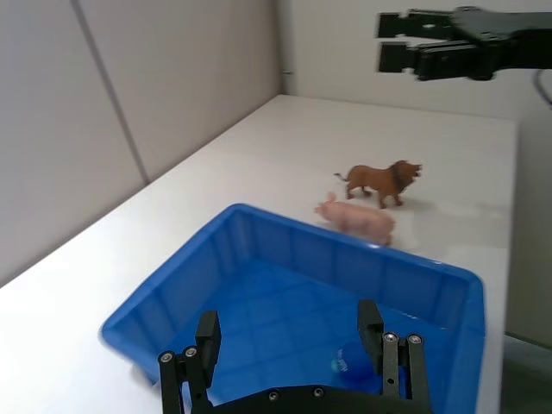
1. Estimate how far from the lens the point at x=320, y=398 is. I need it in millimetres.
Approx. 118 millimeters
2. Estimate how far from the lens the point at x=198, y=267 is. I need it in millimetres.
Approx. 319 millimeters
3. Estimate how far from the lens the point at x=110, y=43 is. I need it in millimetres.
Approx. 442 millimeters
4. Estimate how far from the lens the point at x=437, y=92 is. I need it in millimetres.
Approx. 639 millimeters
